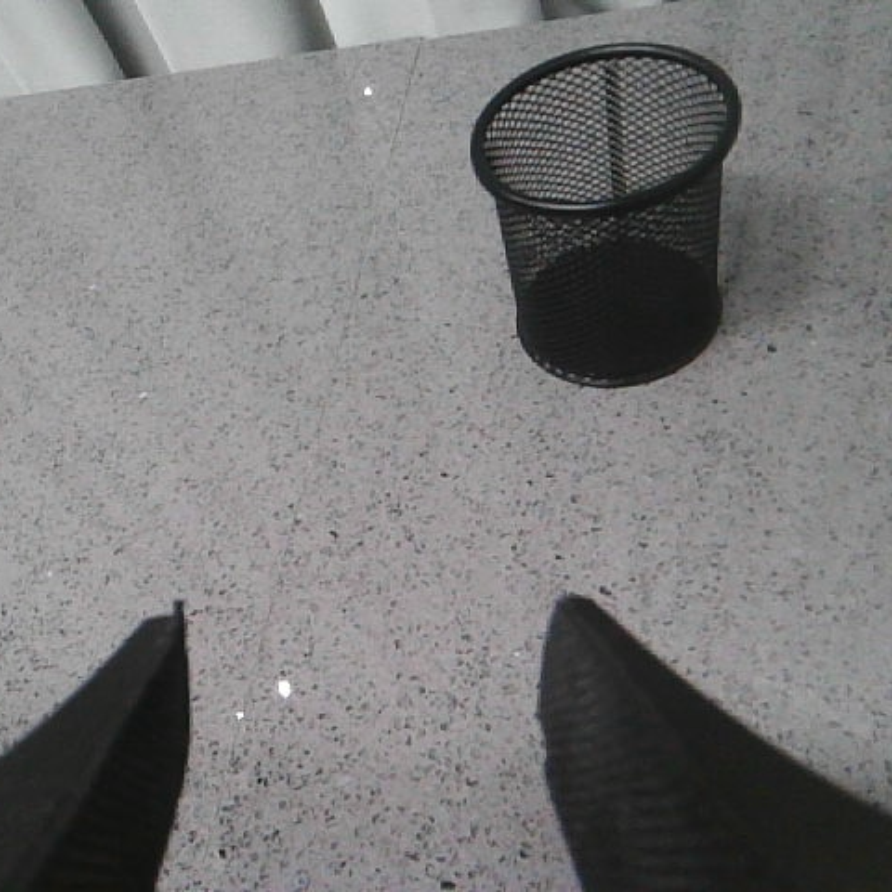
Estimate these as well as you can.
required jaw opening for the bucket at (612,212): 3.3 inches.
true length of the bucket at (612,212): 4.9 inches.
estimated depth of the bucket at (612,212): 11.3 inches.
